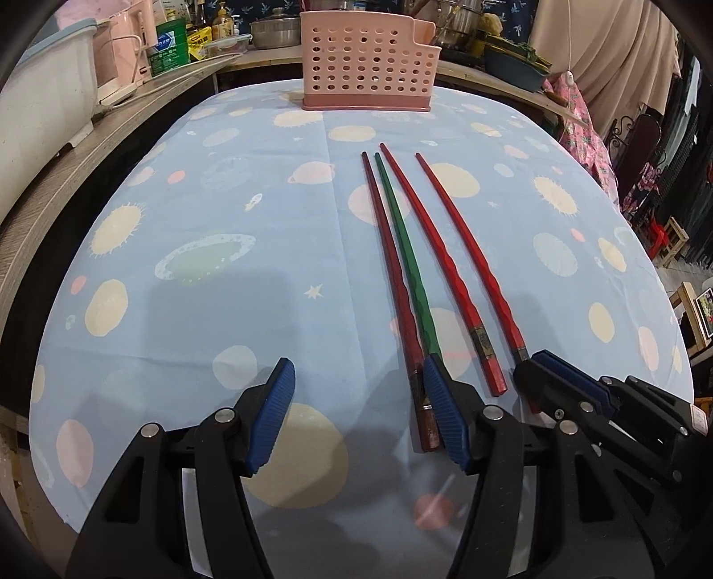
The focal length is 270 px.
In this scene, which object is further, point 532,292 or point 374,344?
point 532,292

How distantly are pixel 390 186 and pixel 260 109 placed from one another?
10.07 inches

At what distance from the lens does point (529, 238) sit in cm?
19.1

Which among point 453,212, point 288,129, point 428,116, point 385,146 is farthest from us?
point 428,116

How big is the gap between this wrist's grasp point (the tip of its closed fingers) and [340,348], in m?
0.01

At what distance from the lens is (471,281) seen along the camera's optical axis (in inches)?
6.42

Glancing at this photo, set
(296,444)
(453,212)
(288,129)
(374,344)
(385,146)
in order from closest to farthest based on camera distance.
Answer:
(296,444)
(374,344)
(453,212)
(385,146)
(288,129)

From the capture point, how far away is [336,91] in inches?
11.46

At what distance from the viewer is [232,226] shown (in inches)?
6.98

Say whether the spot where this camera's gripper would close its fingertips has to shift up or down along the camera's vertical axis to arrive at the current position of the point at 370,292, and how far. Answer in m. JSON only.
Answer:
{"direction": "up", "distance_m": 0.033}

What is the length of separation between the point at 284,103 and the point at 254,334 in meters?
0.35

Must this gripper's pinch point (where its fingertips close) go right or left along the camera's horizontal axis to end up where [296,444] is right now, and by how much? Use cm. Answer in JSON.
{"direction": "left", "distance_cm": 2.7}

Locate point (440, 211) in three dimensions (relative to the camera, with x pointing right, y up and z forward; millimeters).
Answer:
(64, 59, 198)

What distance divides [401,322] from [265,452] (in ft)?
0.31

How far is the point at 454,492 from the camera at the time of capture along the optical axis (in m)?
0.10

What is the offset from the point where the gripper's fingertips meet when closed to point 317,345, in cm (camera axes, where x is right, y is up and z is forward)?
(-2.0, 0.6, 0.5)

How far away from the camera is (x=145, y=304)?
5.45 inches

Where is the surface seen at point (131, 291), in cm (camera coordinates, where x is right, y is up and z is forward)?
(-15.7, -0.2, 14.3)

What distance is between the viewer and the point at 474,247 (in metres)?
0.18

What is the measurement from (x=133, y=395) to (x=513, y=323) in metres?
0.23

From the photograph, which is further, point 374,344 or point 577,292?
point 577,292

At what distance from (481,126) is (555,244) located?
0.779 feet

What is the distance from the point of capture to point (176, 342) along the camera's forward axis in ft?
0.42

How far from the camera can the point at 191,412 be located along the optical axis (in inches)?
4.30

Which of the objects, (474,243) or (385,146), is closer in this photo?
(474,243)

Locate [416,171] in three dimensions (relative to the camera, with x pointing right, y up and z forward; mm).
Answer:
(53, 106, 227)

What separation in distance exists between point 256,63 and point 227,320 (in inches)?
25.48
